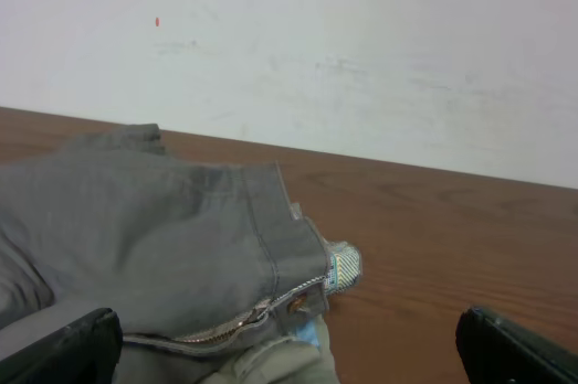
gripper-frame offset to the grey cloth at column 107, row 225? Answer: 14.1 centimetres left, 6.8 centimetres down, 16.8 centimetres forward
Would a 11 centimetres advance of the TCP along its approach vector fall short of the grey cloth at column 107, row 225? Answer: yep
